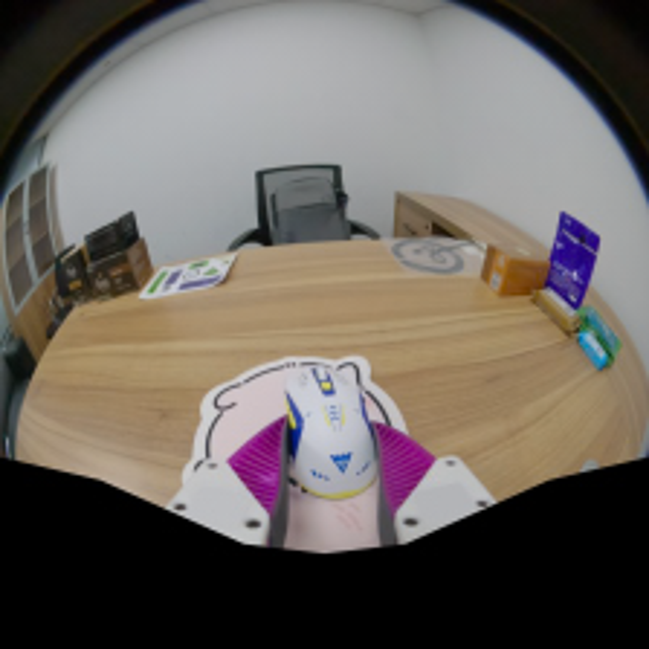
[INFO] greater camera distance (the point at <424, 320>, the point at <183, 378>): the point at <424, 320>
[INFO] the point at <189, 276> depth beyond the point at <444, 337>: 6.6 in
[INFO] distance from camera to the point at <514, 239>: 26.1 in
[INFO] the point at <268, 340> observed depth: 12.2 in
